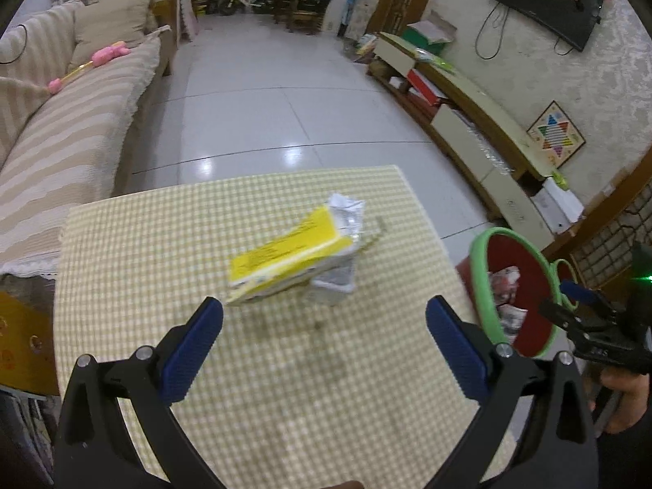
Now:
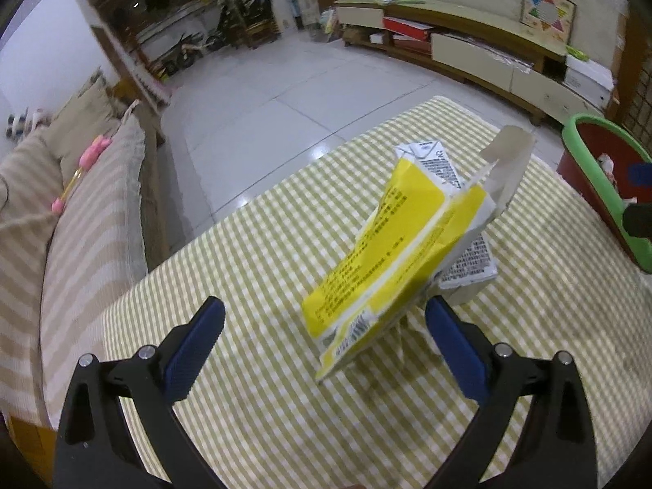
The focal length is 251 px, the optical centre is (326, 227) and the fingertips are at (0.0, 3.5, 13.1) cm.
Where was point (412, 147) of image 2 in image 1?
[340, 200]
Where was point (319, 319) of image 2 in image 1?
[238, 272]
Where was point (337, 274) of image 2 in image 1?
[261, 250]
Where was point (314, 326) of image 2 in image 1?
[234, 275]
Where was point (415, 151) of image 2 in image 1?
[340, 203]
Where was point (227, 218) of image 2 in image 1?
[197, 184]
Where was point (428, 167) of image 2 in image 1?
[341, 216]
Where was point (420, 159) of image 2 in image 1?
[342, 207]
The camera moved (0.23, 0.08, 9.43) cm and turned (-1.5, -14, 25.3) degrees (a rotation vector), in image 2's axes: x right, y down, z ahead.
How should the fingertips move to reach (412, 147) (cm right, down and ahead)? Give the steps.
Match in image 1: (340, 200)
Lens distortion: too large to triangulate
Depth by eye ≈ 16.7 cm
Right of the camera ≈ 6.2 cm
Down from the camera ≈ -5.8 cm
From the fingertips = (right, down, depth) − fingertips = (6.2, -5.8, 16.7) − (0.0, 3.5, 13.1) = (6.2, -9.3, 3.6) cm
Between the fingers? no
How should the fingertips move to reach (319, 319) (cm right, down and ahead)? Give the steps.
Match in image 1: (238, 272)
Lens distortion: small
Without the rotation = (238, 272) rotated by (1.5, 14, -25.3) degrees = (326, 282)
Parallax in y = 282 − 319 = -37 px
Pixels from centre = 282 − 227 = 55 px
Depth = (focal length × move down − pixels from centre × move ahead) / parallax = (251 × 0.08 − 55 × 9.43) / (-37) = (20.08 − 518.65) / (-37) = -498.57 / (-37) = 13.5 cm
Right of the camera ≈ -0.4 cm
Down from the camera ≈ 5.2 cm
From the fingertips = (right, down, depth) − fingertips = (-0.4, 5.2, 13.5) − (0.0, 3.5, 13.1) = (-0.4, 1.7, 0.4) cm
Between the fingers? maybe
